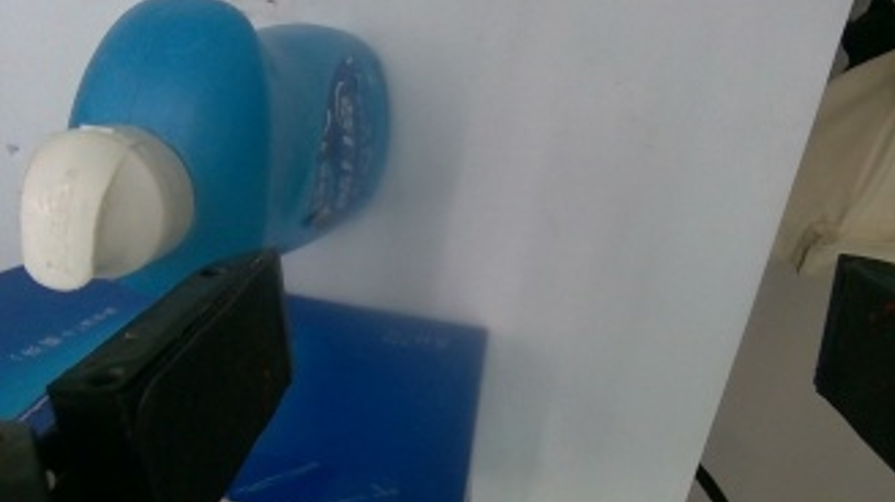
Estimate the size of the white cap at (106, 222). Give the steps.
Real span ≈ 3.5 cm
Opposite edges: (106, 126), (106, 276)
Span in the image = 276 - 126 = 150 px
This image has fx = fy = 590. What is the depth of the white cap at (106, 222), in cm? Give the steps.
Distance from the camera = focal length * real span / span in the image = 590 * 3.5 / 150 = 13.8 cm
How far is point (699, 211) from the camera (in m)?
0.33
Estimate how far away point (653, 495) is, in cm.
37.2
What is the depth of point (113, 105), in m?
0.15
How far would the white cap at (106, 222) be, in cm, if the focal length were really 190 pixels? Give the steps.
Distance from the camera = focal length * real span / span in the image = 190 * 3.5 / 150 = 4.4 cm
